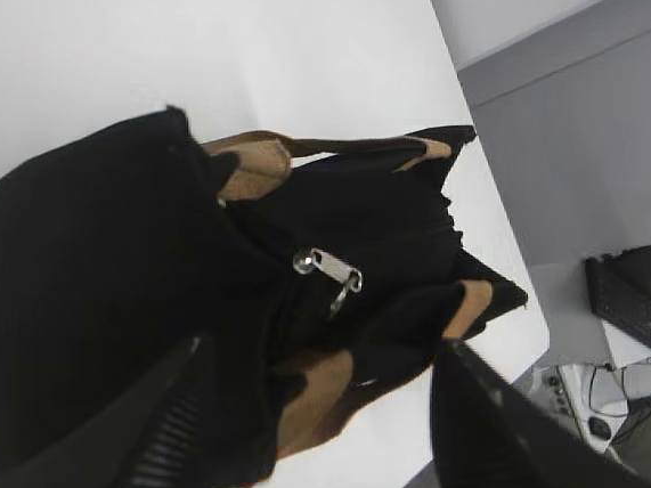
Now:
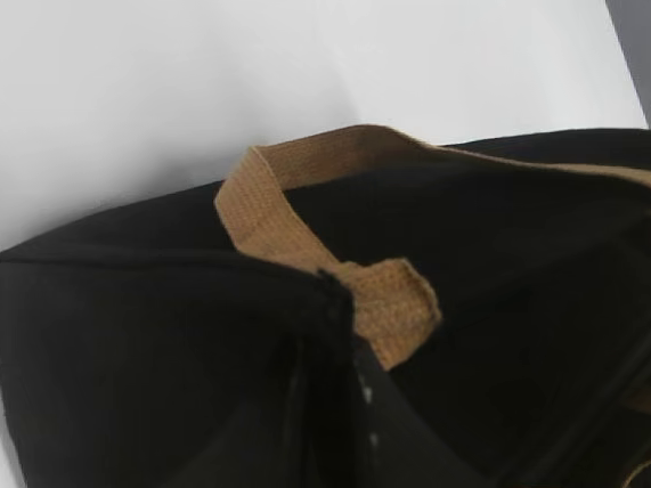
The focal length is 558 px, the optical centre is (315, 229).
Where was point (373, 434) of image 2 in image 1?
on the gripper
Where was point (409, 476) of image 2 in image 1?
on the gripper
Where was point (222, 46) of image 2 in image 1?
[180, 88]
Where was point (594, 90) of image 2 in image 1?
[477, 189]
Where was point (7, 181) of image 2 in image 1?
out of view
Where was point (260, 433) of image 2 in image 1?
on the gripper
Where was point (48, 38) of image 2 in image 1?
[44, 52]
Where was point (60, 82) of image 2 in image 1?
[47, 85]
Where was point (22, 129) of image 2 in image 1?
[9, 111]
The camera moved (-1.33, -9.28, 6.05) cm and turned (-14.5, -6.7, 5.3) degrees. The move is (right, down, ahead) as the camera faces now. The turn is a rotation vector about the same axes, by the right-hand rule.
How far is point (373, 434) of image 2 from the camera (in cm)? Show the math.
Match in image 1: it moves with the camera, so can't triangulate
Depth: about 8.0 cm
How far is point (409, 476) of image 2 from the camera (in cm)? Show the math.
Match in image 1: it moves with the camera, so can't triangulate
Depth: about 7.0 cm
